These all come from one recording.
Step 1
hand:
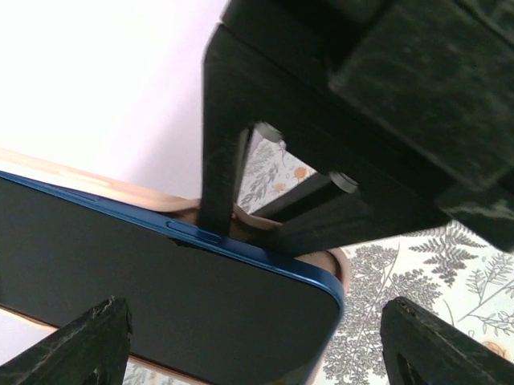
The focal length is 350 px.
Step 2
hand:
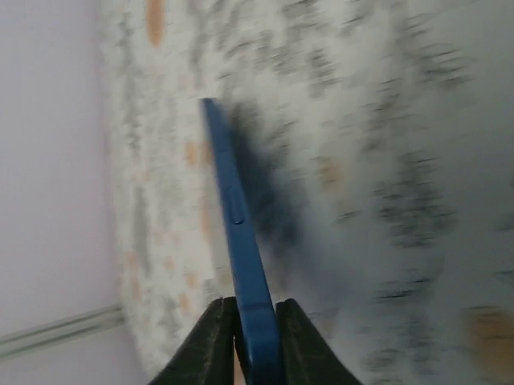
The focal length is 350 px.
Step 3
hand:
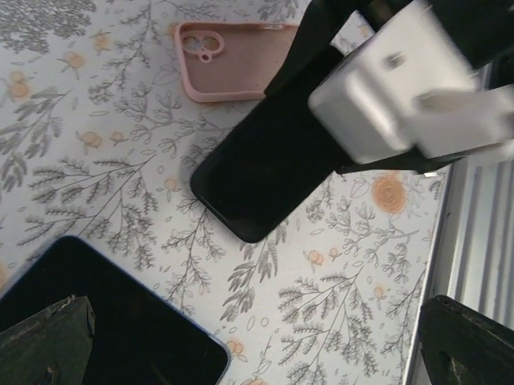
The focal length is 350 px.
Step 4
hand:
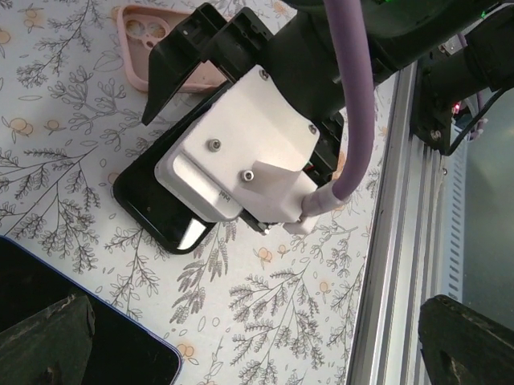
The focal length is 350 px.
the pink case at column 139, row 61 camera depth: 11.1in
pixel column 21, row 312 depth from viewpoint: 7.6in
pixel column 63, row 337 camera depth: 3.2in
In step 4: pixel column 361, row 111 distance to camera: 3.6in
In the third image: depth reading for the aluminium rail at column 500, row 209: 15.3in
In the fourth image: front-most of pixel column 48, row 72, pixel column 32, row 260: pixel column 32, row 260
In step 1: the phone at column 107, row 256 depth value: 4.5in
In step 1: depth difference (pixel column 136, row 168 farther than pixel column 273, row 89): 15.2in
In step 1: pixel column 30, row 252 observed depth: 4.7in
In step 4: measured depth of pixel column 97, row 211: 9.3in
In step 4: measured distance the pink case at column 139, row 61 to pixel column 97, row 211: 5.1in
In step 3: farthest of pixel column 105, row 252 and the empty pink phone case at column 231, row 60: the empty pink phone case at column 231, row 60
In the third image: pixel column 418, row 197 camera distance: 14.0in
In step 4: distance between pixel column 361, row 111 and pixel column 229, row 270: 8.2in
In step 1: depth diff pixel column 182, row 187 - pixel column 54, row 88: 6.1in
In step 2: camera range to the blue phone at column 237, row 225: 3.9in
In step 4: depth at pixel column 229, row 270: 10.9in
